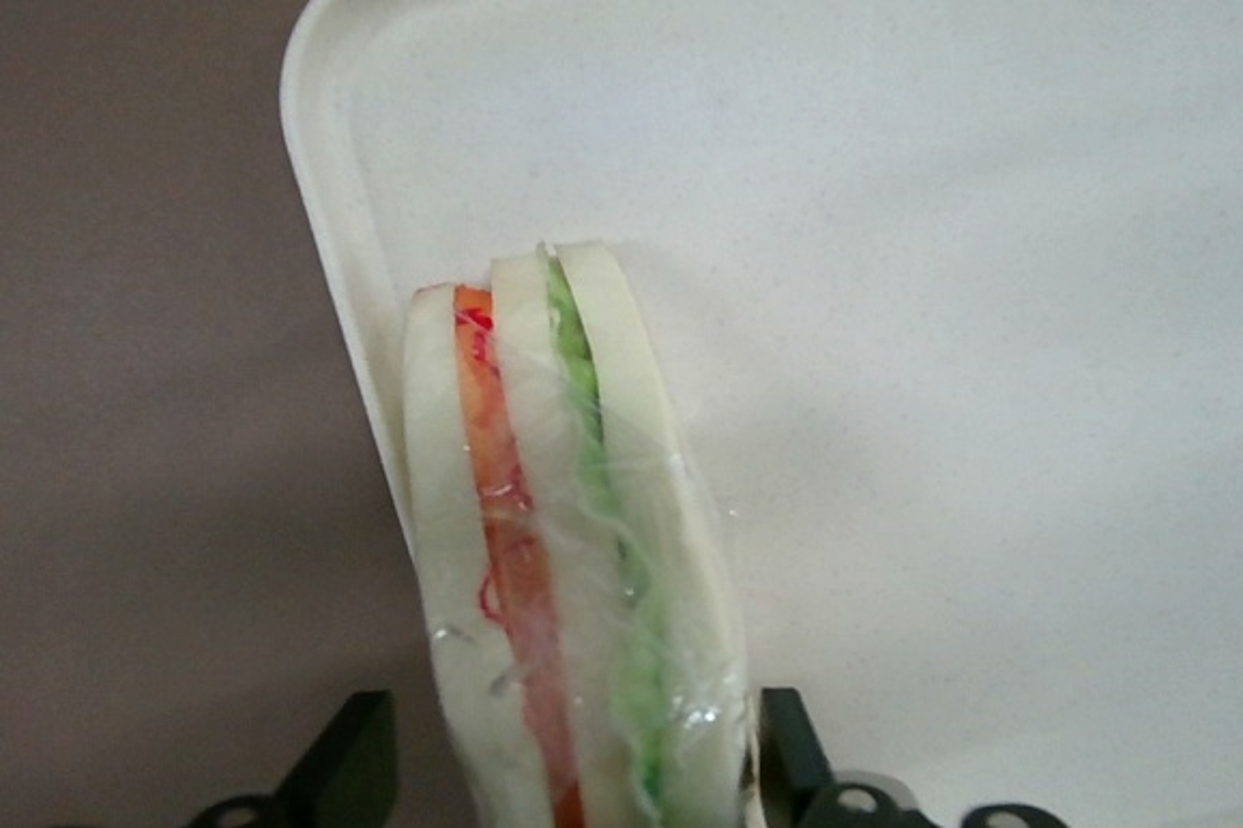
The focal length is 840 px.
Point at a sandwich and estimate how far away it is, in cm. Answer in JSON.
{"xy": [585, 627], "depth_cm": 13.3}
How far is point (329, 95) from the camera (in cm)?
18.5
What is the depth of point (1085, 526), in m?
0.206
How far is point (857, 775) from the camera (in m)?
0.212
